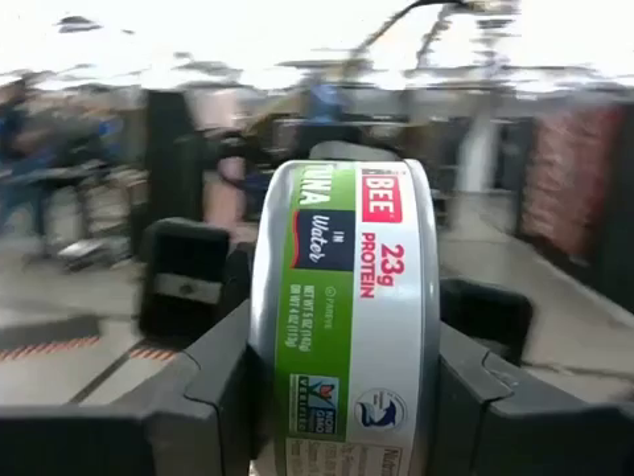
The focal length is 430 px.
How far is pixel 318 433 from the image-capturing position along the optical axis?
0.258ft

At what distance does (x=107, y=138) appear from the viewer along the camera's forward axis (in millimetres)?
4105

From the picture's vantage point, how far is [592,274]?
4015 millimetres

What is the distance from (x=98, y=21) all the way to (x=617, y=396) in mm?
4992

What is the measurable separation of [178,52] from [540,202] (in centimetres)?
397.3

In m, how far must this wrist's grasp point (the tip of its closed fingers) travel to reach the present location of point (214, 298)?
0.11

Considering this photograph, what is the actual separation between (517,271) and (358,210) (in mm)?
4997

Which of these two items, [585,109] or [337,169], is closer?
[337,169]

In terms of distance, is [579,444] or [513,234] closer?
[579,444]

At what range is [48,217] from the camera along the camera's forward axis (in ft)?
13.73

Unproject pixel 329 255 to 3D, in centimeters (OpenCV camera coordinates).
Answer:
(0.2, 0.3, 8.2)

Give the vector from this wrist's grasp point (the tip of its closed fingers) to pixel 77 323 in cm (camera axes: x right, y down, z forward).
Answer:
(-181.0, 62.1, 295.5)

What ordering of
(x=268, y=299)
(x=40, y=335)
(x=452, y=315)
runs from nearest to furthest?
(x=268, y=299) < (x=452, y=315) < (x=40, y=335)

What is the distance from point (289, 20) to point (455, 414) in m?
4.53

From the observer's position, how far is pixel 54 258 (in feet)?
13.89

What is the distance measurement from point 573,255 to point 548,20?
211.6 centimetres

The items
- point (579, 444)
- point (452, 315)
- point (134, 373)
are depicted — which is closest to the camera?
point (579, 444)

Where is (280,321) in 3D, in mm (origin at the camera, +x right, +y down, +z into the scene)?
(-7, 15, 78)

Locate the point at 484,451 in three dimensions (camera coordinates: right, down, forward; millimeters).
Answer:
(23, 30, 61)

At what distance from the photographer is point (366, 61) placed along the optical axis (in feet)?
13.57

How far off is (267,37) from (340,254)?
4483 mm

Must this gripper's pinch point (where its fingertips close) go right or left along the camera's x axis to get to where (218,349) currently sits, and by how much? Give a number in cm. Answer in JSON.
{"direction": "left", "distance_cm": 1.8}

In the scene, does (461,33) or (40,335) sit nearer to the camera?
(40,335)

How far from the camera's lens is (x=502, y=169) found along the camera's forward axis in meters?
4.71

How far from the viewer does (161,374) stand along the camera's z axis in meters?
0.07

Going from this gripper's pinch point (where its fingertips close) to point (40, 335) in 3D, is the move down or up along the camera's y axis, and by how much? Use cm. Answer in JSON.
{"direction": "down", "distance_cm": 66.7}

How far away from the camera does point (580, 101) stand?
13.329 feet
